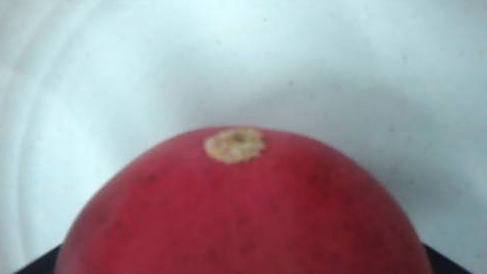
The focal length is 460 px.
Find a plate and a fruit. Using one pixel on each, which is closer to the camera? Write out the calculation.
Plate: pixel (375, 22), depth ≈ 12.1 cm
Fruit: pixel (242, 251), depth ≈ 6.5 cm
Compare the depths: 6.5 < 12.1
Answer: fruit
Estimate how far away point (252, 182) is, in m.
0.071
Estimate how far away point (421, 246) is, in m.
0.080
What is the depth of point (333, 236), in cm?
6.8
